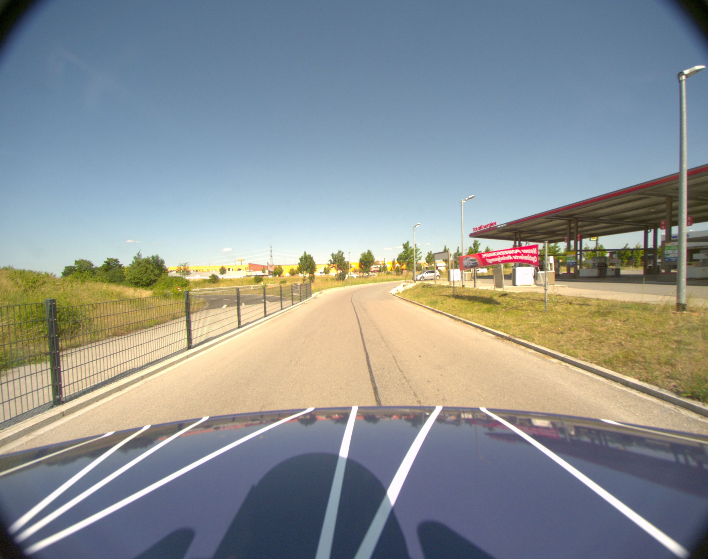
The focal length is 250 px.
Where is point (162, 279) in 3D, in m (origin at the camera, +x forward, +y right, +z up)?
(78.24, -60.72, 0.78)

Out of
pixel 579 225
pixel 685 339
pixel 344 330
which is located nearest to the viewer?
pixel 685 339

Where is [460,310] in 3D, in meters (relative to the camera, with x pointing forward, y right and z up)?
(10.53, 4.44, -1.19)

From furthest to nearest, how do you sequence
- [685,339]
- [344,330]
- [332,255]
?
[332,255]
[344,330]
[685,339]

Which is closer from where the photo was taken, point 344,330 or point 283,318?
point 344,330

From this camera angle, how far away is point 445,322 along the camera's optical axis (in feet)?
29.2

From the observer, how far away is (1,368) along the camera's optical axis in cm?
621

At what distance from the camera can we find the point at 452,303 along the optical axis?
11.9 m

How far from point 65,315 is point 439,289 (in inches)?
712

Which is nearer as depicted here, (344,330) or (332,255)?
(344,330)

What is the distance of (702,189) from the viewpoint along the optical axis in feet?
51.2

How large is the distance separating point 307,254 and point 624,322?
34.9 metres

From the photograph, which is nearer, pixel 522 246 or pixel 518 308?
pixel 518 308

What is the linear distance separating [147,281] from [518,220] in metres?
94.8

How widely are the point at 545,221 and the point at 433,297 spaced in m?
20.1

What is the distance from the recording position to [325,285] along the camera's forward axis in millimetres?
34429

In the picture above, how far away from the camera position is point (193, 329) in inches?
406

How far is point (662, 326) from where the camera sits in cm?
499

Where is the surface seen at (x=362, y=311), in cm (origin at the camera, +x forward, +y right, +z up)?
(1254, 36, -149)

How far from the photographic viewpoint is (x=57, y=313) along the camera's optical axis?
9808 millimetres

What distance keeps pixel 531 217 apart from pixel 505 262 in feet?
64.9

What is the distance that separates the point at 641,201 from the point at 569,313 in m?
19.5

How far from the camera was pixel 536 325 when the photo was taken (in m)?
6.71
